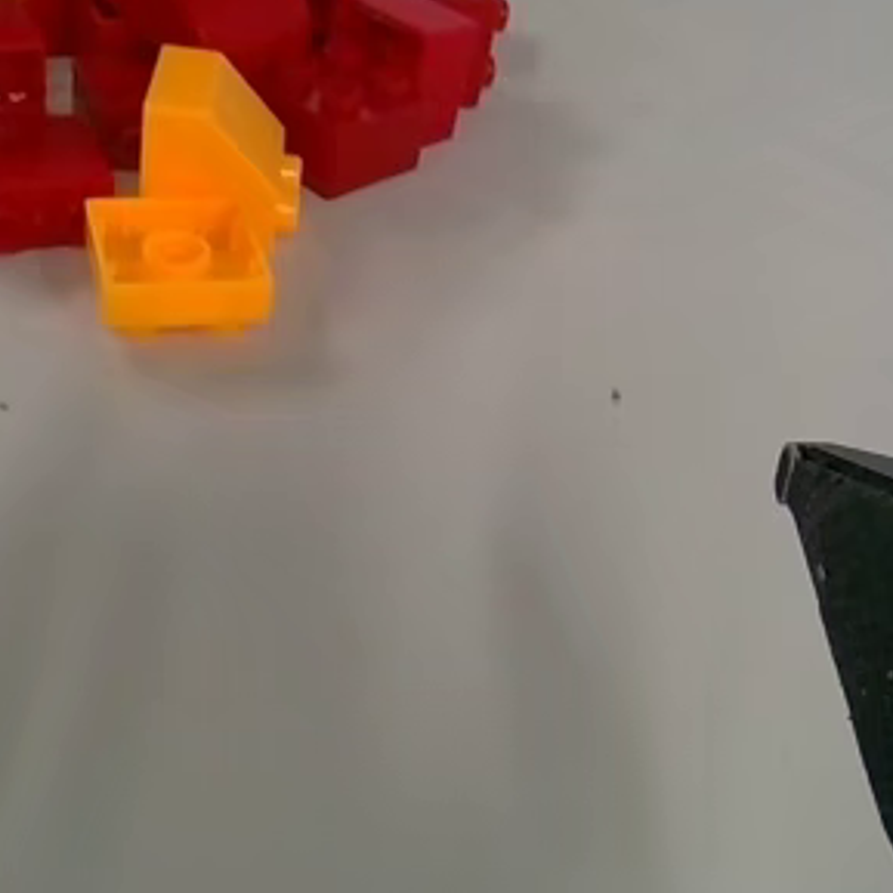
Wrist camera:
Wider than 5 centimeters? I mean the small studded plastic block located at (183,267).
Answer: no
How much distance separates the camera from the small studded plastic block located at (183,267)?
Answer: 223 millimeters
